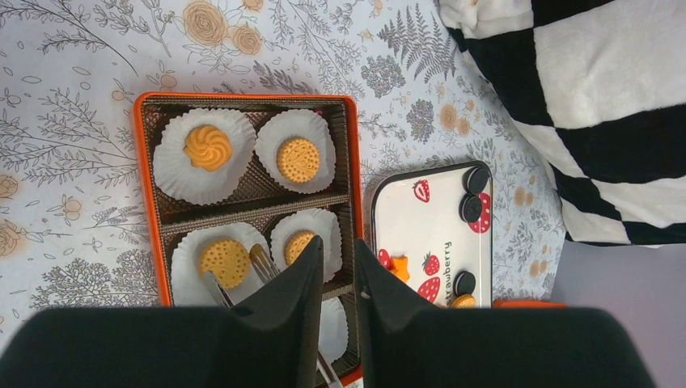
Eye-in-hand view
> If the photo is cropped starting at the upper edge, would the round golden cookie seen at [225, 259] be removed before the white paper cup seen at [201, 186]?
no
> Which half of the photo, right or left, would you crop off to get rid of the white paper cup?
left
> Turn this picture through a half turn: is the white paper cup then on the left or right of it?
right
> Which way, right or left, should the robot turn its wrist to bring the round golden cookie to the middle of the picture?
left
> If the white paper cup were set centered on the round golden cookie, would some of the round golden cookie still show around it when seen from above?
no
